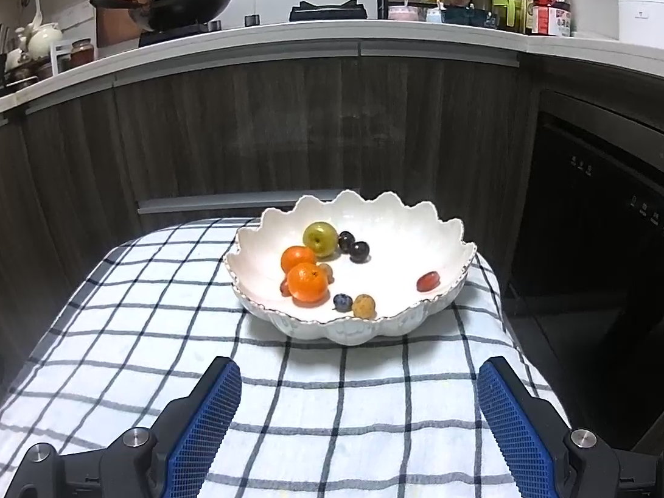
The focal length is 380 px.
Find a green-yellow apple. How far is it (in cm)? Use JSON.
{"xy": [319, 238], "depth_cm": 49.2}
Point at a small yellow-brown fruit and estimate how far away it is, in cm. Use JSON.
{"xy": [364, 305], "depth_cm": 39.5}
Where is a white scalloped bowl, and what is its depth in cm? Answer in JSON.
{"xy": [403, 322], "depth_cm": 33.4}
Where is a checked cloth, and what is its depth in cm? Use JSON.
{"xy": [342, 447], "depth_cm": 27.5}
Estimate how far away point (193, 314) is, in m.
0.420
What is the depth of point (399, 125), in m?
0.785
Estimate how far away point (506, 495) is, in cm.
22.2
